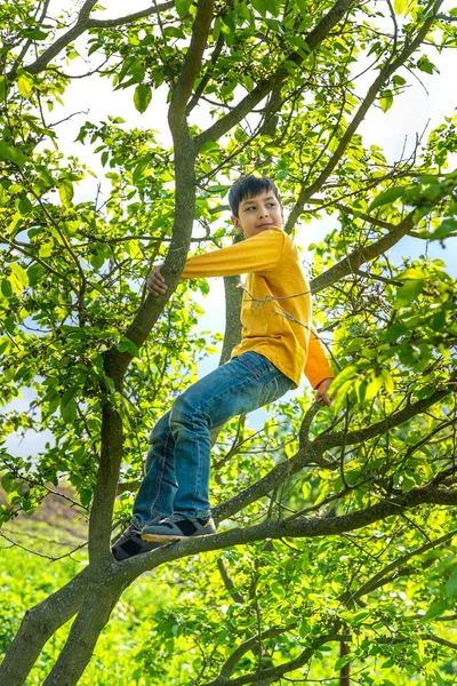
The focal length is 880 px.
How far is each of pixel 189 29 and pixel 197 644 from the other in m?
3.16

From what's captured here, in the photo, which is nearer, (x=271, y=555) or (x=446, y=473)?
(x=446, y=473)

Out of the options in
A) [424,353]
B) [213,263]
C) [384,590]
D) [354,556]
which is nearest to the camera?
[424,353]

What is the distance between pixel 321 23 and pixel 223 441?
9.76ft

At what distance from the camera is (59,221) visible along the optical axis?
3.46 metres

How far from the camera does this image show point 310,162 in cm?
455

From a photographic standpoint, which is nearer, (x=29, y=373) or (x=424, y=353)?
(x=424, y=353)

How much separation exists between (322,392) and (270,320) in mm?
417

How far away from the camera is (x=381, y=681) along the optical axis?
4500 millimetres

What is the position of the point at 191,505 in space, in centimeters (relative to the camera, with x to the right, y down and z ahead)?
(-13, 59, 316)

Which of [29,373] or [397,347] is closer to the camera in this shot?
[397,347]

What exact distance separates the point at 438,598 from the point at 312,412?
1643mm

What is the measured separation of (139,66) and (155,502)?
1.69m

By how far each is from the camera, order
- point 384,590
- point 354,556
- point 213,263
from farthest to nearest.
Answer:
point 384,590 > point 354,556 > point 213,263

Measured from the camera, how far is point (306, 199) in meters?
4.20

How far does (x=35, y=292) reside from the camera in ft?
14.1

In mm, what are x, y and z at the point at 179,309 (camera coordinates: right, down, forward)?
(-319, -221, 5762)

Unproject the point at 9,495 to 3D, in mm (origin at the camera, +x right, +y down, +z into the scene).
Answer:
(-994, 693, 3992)

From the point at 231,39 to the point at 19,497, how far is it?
2132mm

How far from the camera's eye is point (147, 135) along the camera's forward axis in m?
4.26

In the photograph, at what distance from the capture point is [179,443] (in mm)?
3199

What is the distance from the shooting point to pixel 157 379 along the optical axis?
545cm

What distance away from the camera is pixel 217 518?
3.76m
